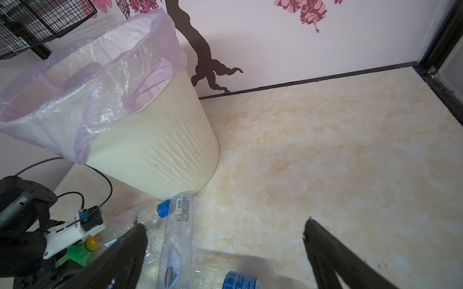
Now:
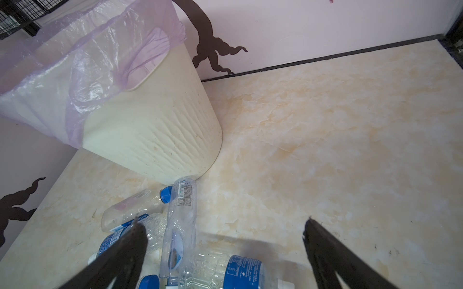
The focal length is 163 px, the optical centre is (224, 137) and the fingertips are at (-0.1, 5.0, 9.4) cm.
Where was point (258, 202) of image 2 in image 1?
[253, 217]
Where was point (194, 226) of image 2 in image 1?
[190, 242]
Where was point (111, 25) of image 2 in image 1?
[124, 58]
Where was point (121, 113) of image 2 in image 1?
[126, 133]
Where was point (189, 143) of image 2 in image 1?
[187, 160]
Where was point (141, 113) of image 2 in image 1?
[144, 132]
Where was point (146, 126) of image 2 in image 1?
[148, 144]
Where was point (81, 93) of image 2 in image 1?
[94, 117]
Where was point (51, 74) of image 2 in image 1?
[68, 100]
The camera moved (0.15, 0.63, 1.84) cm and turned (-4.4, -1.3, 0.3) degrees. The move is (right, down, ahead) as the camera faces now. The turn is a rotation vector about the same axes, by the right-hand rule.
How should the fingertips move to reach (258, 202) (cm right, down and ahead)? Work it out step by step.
Match in image 1: (253, 217)
Lens distortion: small
Corrected for the turn = (253, 217) rotated by (4.4, 1.3, -0.3) degrees = (256, 202)
Shift in x = 256 - 258 = -2 px, too small to triangulate
Depth ≈ 31.1 cm
Right of the camera ≈ 6.4 cm
Down from the camera ≈ 11.7 cm
From the fingertips = (right, down, depth) - fingertips = (6.4, 11.7, 31.1) - (-0.1, 5.0, 9.4) = (6.5, 6.7, 21.7) cm
Between the fingers? no
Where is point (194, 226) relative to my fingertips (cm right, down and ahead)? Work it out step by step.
Match in image 1: (190, 242)
Lens distortion: small
Corrected for the turn = (190, 242) rotated by (4.4, 1.3, -0.3) degrees = (196, 225)
Shift in x = 196 - 194 = 2 px, too small to triangulate
Depth ≈ 30.7 cm
Right of the camera ≈ -5.8 cm
Down from the camera ≈ 15.8 cm
From the fingertips = (right, down, depth) - fingertips = (-5.8, 15.8, 30.7) - (-0.1, 5.0, 9.4) = (-5.7, 10.8, 21.3) cm
Between the fingers? no
